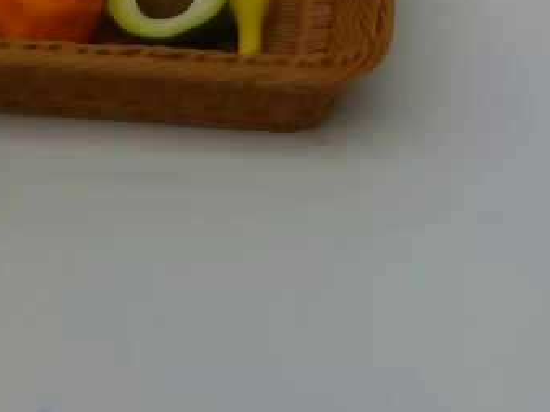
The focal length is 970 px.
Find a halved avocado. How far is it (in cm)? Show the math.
Position in the image: (166, 0)
Edge pixels: (106, 0), (227, 0)
Apparent size = 227 − 106 = 121 px
Physical size ≈ 7.3 cm
Distance = focal length × physical size / apparent size = 970 × 7.3 / 121 = 58.5 cm
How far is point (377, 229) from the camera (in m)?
0.511
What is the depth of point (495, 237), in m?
0.508
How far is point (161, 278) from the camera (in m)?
0.489
